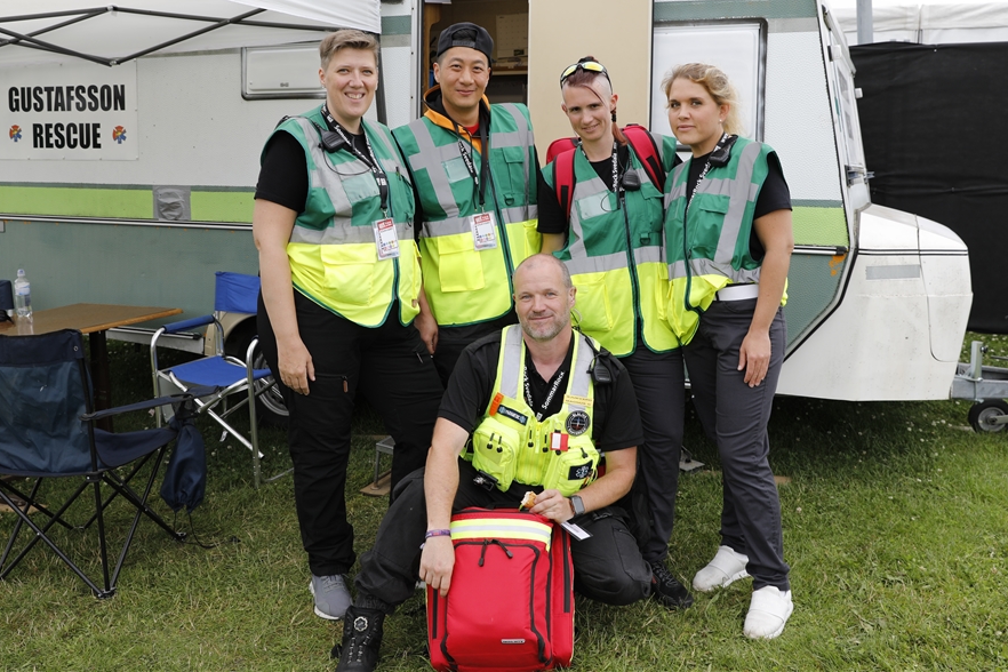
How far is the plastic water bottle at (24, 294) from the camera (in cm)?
480.5
